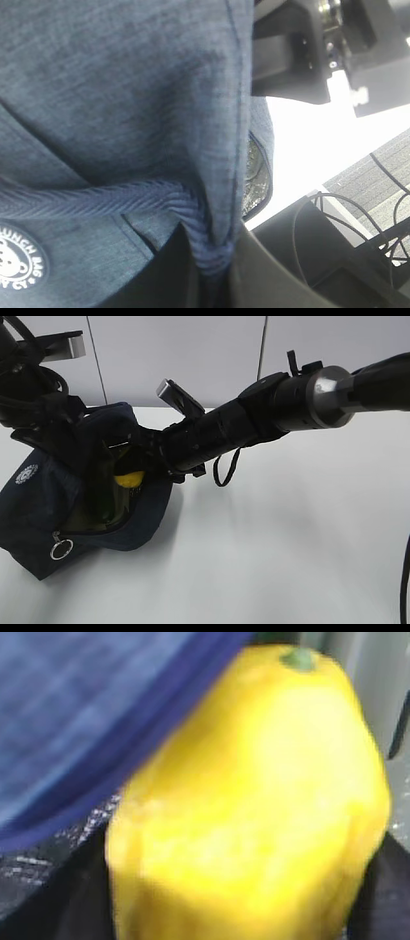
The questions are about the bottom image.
[request] Can you tell if the point at (350, 864) is more than 6 in away from the camera?
[reply] no
[request] how far away is the point at (319, 899) from the camera in this shot
A rough figure will do.
[reply] 4 in
[request] how about the point at (107, 875), is it farther than 1.9 in from the camera
[reply] yes
[request] What is the distance between the camera and the point at (233, 913)? A rough figure will do.
[reply] 4 in
[request] How far away from the viewer does the point at (212, 833) sit? A rough figure will do.
[reply] 4 in
